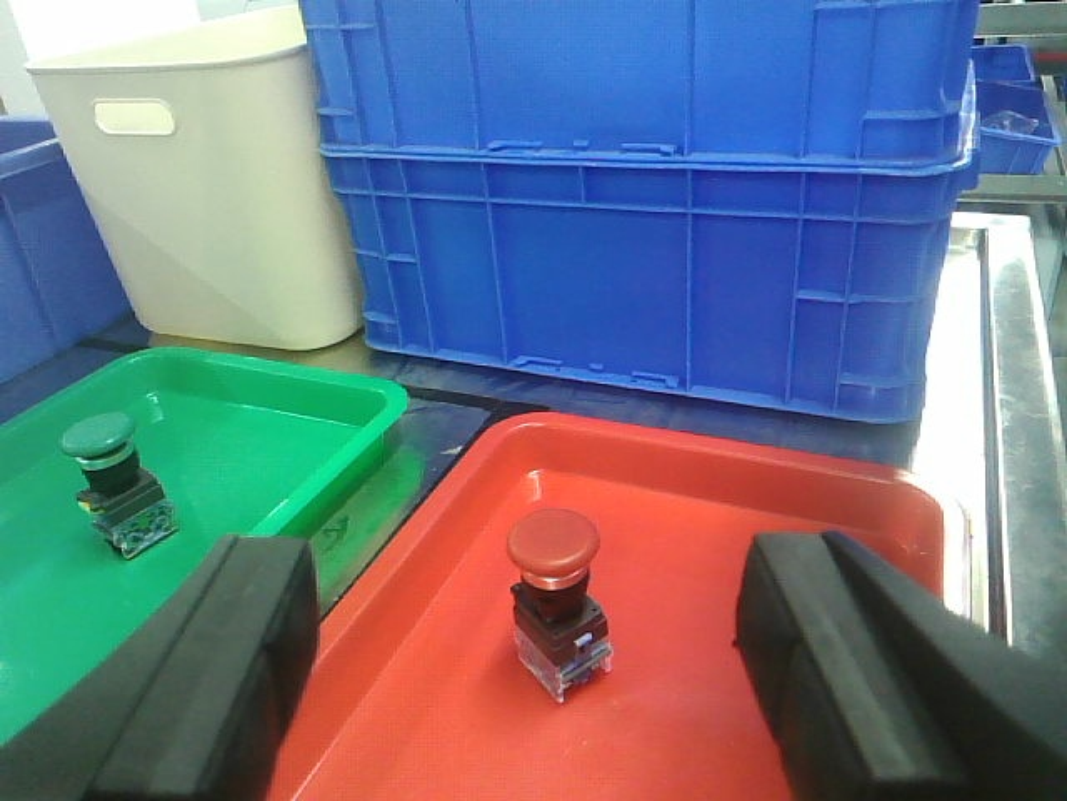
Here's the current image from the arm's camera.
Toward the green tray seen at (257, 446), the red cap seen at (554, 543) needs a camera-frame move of 0.194 m to the left, 0.020 m up and 0.225 m forward.
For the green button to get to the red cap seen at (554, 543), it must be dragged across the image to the right.
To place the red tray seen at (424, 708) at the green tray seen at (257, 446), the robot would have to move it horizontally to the left in the image.
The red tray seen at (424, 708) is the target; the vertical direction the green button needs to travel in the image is down.
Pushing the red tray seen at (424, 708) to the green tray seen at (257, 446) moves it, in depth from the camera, farther
